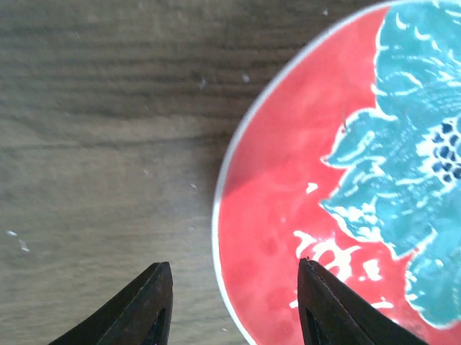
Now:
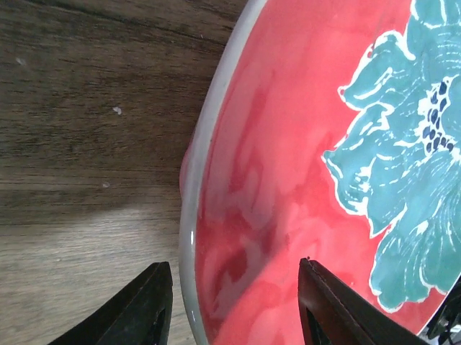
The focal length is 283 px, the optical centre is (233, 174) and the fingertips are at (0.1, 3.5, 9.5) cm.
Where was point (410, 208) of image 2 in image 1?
[441, 232]
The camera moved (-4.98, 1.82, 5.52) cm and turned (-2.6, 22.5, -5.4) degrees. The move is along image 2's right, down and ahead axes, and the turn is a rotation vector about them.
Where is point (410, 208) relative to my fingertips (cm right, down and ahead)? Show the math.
Match in image 1: (441, 232)
Lens distortion: small
With the camera's turn undone = (441, 232) rotated by (2.6, -22.5, 5.4) degrees = (297, 221)
Shift in x = 297 - 410 = -113 px
Pixels from centre = 297 - 233 = 64 px
Depth = (focal length * move right - pixels from centre * move ahead) / shift = (283 * (-4.98) - 64 * 5.52) / (-113) = (-1409.34 - 353.28) / (-113) = -1762.62 / (-113) = 15.6 cm
Right of the camera = (x - centre x) * depth / focal length = (410 - 233) * 15.6 / 283 = 9.8 cm
Down from the camera = (y - centre y) * depth / focal length = (208 - 174) * 15.6 / 283 = 1.9 cm
Offset = (right, down, depth) - fingertips = (9.8, 1.9, 15.6) - (0.1, 3.5, 9.5) = (9.7, -1.6, 6.1) cm
Would the fingertips close on that exact spot? no
